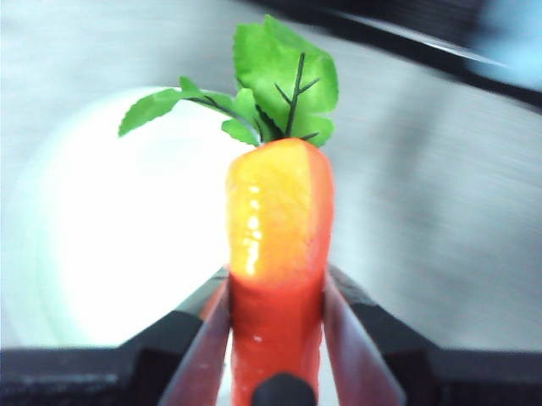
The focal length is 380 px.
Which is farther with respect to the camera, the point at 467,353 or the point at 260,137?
the point at 260,137

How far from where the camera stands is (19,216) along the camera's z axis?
29.9 cm

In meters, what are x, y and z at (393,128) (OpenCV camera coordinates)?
(0.074, -0.047, 0.245)

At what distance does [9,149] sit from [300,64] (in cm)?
29.6

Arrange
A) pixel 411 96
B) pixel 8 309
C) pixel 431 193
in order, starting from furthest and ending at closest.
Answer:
pixel 8 309
pixel 411 96
pixel 431 193

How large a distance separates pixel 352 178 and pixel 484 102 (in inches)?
3.61

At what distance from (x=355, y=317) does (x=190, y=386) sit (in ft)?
0.149

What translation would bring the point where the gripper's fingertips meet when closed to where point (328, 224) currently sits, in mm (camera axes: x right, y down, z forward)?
(18, -18, 0)

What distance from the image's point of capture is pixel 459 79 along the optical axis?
243 mm

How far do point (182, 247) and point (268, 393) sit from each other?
161 millimetres

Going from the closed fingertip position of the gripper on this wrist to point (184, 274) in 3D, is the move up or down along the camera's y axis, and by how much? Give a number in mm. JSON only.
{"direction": "down", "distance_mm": 22}

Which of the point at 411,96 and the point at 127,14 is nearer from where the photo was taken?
the point at 411,96

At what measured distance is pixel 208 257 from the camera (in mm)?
251

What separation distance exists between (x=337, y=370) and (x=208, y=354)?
0.138 ft

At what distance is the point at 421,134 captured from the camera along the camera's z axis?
0.240 metres

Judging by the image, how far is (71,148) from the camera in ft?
1.002

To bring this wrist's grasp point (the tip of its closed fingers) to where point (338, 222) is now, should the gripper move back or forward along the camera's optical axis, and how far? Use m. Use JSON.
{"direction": "forward", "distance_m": 0.103}

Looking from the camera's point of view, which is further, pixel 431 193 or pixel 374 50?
pixel 374 50

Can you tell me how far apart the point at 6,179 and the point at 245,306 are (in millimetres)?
283

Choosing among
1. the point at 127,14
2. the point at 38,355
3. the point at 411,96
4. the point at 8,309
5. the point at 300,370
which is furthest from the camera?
the point at 127,14

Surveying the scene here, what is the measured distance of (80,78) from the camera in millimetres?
324

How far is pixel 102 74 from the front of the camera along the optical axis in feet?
1.048

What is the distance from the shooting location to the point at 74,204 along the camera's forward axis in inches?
11.39

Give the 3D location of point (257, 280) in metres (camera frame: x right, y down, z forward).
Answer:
(-0.007, 0.027, 0.128)

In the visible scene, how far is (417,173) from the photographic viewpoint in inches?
9.19

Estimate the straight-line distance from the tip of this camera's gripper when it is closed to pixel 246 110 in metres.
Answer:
0.063

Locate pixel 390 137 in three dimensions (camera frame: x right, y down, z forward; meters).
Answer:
(0.072, -0.041, 0.244)
